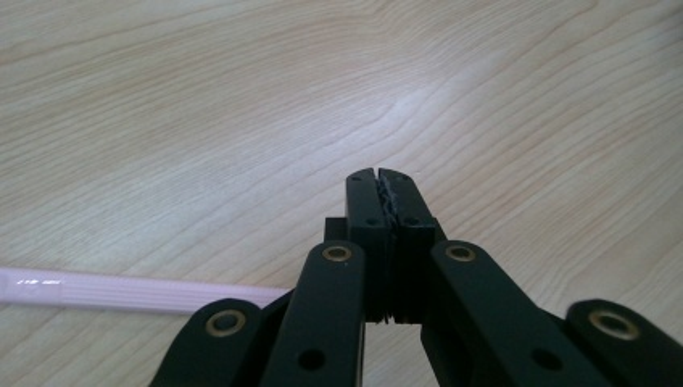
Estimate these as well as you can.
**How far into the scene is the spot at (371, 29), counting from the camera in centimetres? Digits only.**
17.9

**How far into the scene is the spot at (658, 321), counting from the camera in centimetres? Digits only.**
17.3

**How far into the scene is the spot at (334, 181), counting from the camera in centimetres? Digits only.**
15.9

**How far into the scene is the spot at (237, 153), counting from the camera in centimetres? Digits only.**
15.3

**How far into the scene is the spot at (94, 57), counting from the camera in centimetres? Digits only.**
15.0

